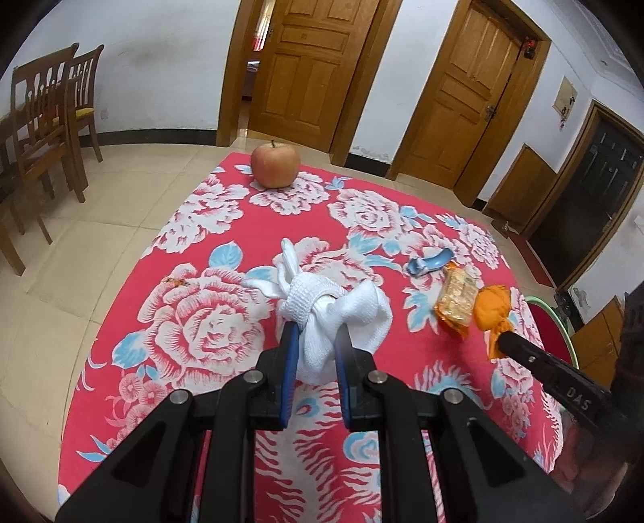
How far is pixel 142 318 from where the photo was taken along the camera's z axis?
0.530ft

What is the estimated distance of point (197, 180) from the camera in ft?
4.098

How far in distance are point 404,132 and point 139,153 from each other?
1.975 metres

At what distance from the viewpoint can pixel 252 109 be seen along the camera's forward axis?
1.775 m

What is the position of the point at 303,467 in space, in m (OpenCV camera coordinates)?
(-0.011, 0.133, 0.123)

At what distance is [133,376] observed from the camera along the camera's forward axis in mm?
129

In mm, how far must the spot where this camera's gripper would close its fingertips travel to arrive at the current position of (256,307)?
89

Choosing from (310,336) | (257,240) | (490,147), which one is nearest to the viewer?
(310,336)

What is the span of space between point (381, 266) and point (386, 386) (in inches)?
8.65

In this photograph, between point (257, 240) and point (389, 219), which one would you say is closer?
point (257, 240)

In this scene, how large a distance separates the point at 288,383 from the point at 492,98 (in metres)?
2.592

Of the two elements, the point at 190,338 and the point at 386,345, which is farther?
the point at 386,345

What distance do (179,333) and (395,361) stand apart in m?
0.180

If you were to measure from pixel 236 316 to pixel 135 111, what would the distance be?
2079mm

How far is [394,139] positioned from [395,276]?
5.641ft

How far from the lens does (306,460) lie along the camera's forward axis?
0.127 m

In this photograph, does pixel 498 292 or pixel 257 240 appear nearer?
pixel 498 292

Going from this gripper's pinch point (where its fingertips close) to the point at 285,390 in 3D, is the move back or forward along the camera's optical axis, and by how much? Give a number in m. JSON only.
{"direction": "back", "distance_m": 0.058}

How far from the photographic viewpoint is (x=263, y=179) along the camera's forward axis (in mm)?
312

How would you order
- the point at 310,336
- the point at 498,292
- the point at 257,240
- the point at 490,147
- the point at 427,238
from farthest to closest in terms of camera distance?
the point at 490,147 > the point at 427,238 > the point at 257,240 > the point at 498,292 > the point at 310,336

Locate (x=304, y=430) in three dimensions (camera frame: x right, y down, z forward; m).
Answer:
(-0.010, 0.113, 0.143)

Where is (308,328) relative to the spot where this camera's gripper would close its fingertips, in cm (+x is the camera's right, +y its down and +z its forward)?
(-0.5, -0.5, -1.5)

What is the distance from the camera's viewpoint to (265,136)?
6.188ft

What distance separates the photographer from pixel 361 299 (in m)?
0.112

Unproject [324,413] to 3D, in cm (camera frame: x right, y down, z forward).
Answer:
(0.4, 10.5, 15.5)

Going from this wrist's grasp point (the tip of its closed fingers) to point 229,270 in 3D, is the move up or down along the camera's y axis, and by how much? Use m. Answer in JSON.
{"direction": "up", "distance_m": 0.031}

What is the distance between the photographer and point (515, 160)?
1.614m
